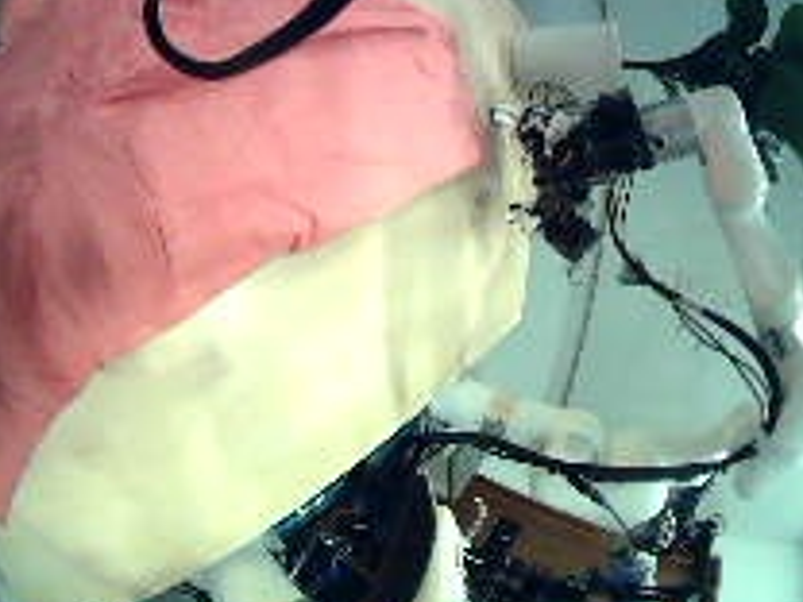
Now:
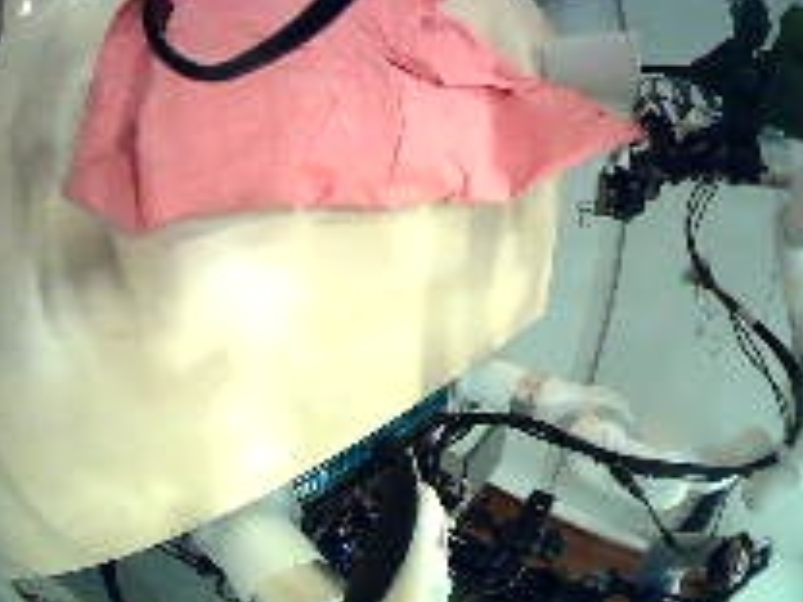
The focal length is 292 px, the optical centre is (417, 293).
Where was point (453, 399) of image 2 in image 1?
[425, 419]
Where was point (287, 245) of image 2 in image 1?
[220, 339]
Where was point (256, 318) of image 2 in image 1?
[204, 411]
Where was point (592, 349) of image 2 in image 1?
[573, 342]
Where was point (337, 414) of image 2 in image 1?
[302, 470]
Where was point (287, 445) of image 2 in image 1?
[258, 504]
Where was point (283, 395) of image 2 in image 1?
[245, 467]
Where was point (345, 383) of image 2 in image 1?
[305, 443]
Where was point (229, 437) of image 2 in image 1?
[204, 508]
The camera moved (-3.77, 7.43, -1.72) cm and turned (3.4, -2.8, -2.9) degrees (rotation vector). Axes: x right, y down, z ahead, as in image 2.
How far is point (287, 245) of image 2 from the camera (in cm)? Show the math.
Same point in image 1: (220, 339)
Lens distortion: too large to triangulate
Estimated depth ≈ 20.9 cm
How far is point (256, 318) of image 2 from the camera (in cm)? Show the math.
Same point in image 1: (204, 411)
Lens distortion: too large to triangulate
Estimated depth ≈ 20.1 cm
